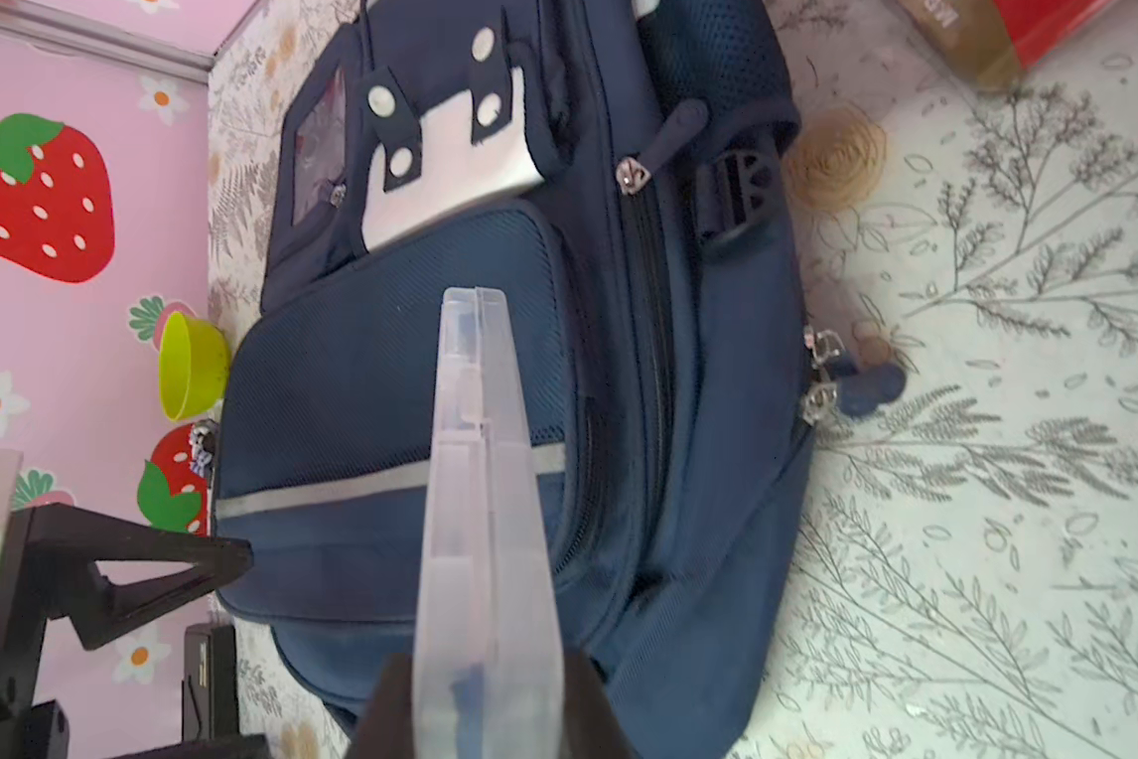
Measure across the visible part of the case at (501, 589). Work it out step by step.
Real size ≈ 1.7 cm
Edge pixels: (419, 589), (553, 589)
Size in the image = 553 - 419 = 134 px
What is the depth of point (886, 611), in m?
0.243
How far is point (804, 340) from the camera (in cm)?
23.0
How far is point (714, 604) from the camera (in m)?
0.239
